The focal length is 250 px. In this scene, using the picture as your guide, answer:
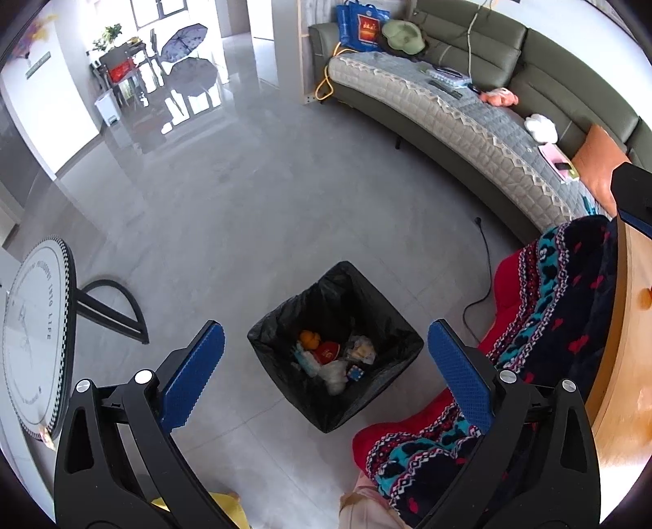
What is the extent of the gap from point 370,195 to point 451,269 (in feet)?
1.578

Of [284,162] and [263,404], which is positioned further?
[284,162]

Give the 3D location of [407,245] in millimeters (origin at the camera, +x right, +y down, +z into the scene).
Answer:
(318, -59, 983)

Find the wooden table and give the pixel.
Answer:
(636, 326)

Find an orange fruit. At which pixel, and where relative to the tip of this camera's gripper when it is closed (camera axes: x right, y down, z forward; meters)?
[308, 340], offset (-0.061, 0.211, 0.612)

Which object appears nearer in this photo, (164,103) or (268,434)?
(268,434)

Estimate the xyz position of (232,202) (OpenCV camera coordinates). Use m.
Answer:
(-0.438, -0.265, 1.084)

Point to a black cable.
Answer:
(490,265)

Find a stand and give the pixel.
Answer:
(37, 334)

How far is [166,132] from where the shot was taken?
1.470 m

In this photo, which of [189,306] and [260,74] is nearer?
[189,306]

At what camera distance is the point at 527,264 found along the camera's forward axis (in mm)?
603

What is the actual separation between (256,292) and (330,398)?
44.8cm

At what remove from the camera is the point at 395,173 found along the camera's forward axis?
1177mm

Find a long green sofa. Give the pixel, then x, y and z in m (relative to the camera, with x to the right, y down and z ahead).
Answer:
[489, 122], at (0.650, -0.553, 0.753)

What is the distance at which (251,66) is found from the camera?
6.705ft

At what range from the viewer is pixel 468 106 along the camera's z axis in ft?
2.643

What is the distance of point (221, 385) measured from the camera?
0.710 m

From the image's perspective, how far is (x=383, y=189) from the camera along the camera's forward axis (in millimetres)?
1123

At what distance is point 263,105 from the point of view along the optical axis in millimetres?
1537

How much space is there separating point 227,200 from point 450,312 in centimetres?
106.7

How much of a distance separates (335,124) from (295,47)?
1.958 feet

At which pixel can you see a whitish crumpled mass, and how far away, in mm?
(334, 377), 697 mm
